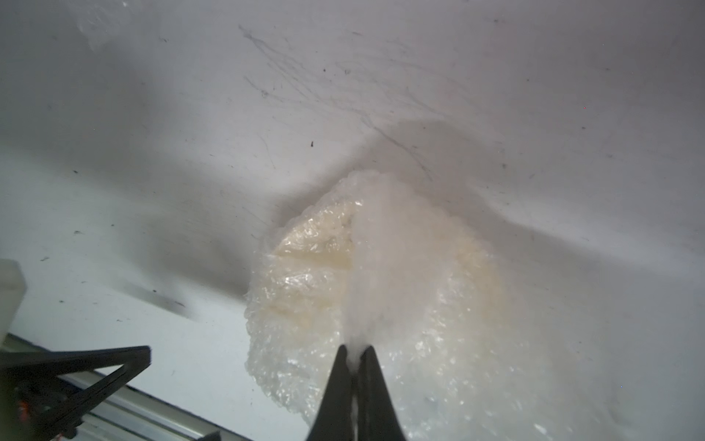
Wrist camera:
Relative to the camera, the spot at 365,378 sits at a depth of 7.7 centimeters.
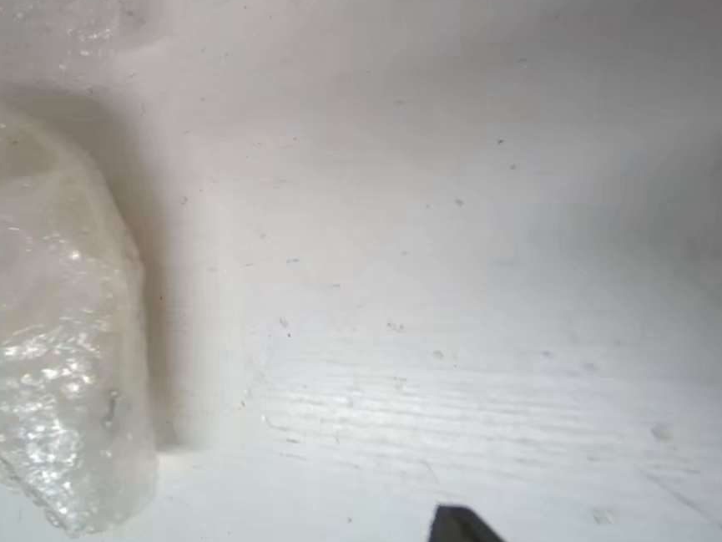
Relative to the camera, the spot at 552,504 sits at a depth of 17.3 centimeters.
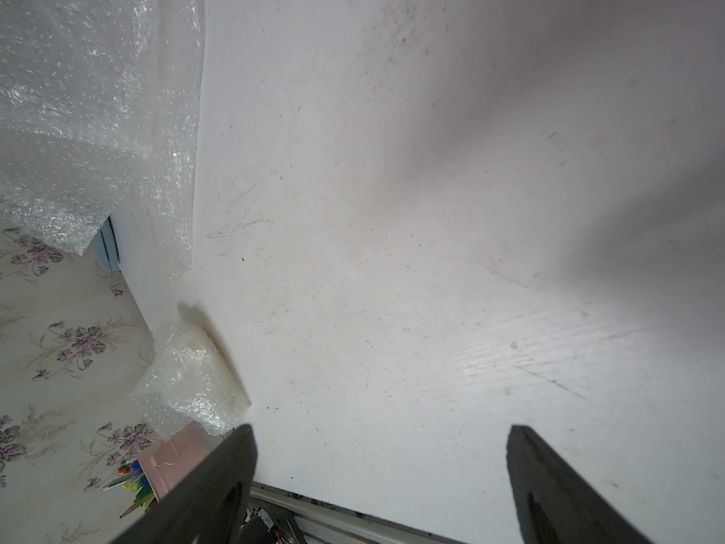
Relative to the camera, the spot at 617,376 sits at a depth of 12.1 centimeters.
